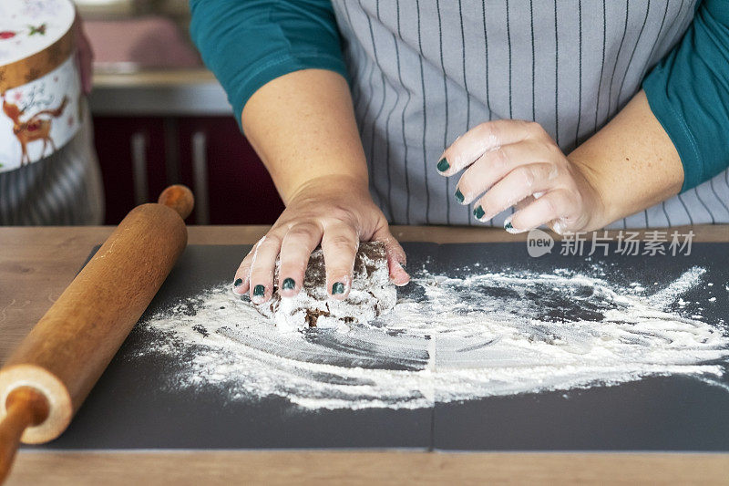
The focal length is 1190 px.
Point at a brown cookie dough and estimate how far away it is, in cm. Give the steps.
Position in the image: (331, 309)
Edges: (263, 315), (389, 276)
Apparent size = sqrt((389 - 263)^2 + (315 - 276)^2) = 132 px
Actual size: about 12.5 cm
Distance from the camera = focal length * actual size / apparent size = 1190 * 12.5 / 132 = 112.7 cm
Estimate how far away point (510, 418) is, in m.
0.978
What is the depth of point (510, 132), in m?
1.157
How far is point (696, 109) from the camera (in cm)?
127.6
